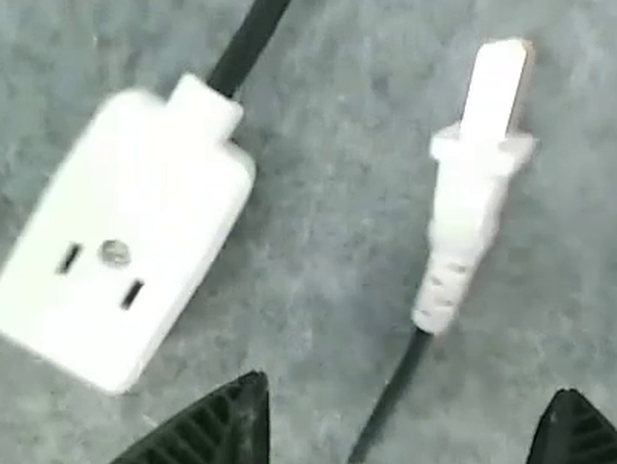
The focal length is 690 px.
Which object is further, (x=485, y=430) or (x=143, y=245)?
(x=485, y=430)

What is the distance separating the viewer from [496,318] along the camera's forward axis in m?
0.142

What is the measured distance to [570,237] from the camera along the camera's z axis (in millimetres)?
138

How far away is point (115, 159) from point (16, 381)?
0.061 metres

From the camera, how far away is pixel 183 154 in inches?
4.64

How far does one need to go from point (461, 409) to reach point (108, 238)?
82 millimetres

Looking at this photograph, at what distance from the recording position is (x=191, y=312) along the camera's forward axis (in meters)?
0.143

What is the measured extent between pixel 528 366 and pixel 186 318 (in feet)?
0.240

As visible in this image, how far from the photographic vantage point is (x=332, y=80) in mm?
131

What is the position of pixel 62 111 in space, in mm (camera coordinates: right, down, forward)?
(-46, -22, 133)

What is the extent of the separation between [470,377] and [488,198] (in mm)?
42

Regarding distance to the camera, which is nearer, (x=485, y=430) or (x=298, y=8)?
(x=298, y=8)

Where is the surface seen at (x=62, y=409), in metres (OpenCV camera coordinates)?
(-0.053, 0.038, 0.149)

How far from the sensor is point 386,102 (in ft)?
0.434

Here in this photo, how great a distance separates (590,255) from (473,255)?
0.085ft

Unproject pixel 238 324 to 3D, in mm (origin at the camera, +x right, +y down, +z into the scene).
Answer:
(-15, 19, 144)

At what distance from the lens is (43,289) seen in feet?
0.399

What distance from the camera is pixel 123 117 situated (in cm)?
11.8

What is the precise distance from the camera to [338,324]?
0.143 metres

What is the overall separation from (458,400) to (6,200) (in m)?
0.101
